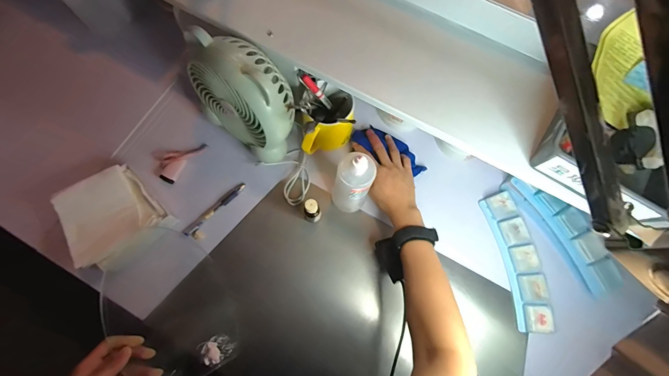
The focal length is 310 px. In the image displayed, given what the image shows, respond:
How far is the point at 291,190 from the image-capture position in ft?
1.81

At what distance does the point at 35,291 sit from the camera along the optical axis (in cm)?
129.7

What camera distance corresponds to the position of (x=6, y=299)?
1291 millimetres

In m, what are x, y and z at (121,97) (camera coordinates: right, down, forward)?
(-0.583, -0.247, 0.862)

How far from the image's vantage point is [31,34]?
709mm

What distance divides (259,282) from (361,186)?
0.23 metres

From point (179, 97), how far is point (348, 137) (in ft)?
1.17

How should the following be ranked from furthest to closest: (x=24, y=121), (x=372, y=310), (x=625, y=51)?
1. (x=24, y=121)
2. (x=372, y=310)
3. (x=625, y=51)

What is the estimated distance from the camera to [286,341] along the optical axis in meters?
0.50

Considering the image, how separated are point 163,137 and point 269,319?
413mm

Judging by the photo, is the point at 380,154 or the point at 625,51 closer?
the point at 625,51

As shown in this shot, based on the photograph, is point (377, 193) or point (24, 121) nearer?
point (377, 193)

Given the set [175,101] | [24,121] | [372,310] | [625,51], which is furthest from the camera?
[24,121]

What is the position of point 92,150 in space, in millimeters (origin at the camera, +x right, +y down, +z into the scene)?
(-669, -103, 870)

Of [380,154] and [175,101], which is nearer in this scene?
[380,154]

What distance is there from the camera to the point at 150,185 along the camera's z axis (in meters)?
0.55

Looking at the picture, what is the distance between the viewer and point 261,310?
0.50m

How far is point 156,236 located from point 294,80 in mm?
348

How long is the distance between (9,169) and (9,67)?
23.8cm

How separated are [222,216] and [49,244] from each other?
0.28 metres

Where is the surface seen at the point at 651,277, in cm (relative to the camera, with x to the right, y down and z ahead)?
(14.1, 4.0, 14.0)

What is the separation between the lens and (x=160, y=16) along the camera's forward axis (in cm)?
71.3

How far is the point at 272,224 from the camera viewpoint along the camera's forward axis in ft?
1.75
